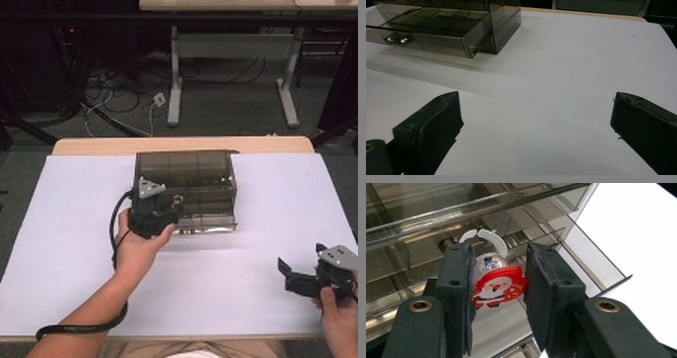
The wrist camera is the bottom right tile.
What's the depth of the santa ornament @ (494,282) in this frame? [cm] 9.7
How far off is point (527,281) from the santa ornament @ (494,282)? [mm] 15
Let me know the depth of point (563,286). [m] 0.081
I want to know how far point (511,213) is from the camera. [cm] 17.4
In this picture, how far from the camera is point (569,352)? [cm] 8.9
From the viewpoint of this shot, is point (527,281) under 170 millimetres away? yep
